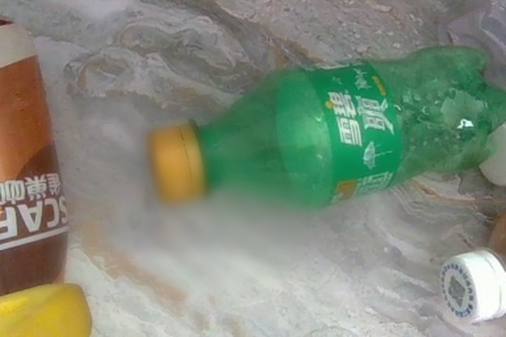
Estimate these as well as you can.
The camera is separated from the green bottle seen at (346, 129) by 7.8 in.
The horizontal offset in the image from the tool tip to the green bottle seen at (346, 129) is 0.2 in to the right.
